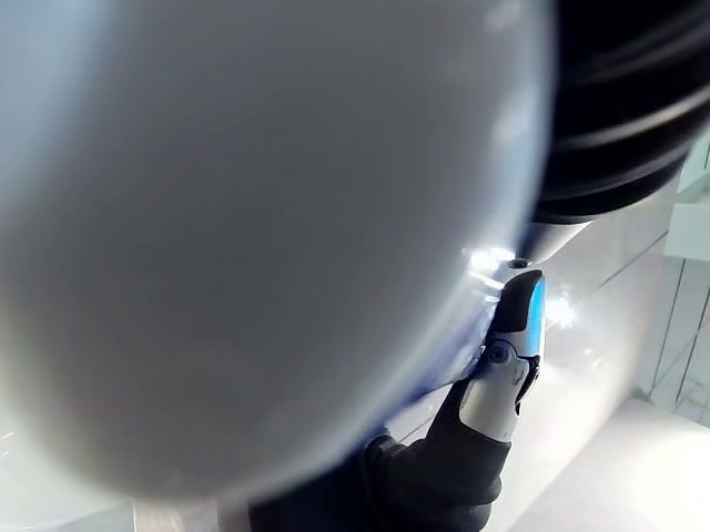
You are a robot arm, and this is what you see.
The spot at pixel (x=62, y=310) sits 102 mm from the camera.
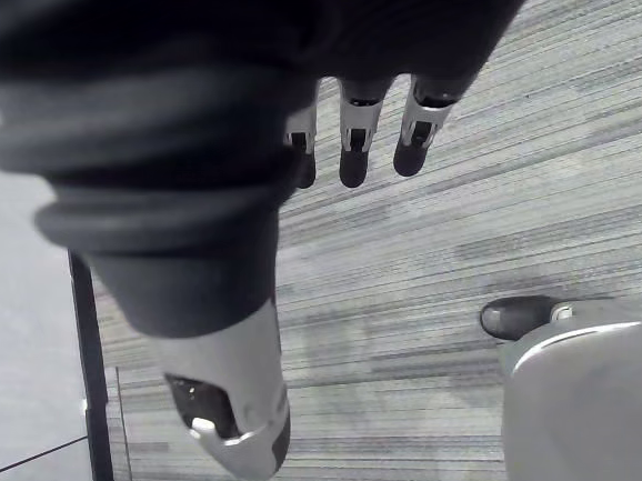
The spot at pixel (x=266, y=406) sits 80 mm from the camera.
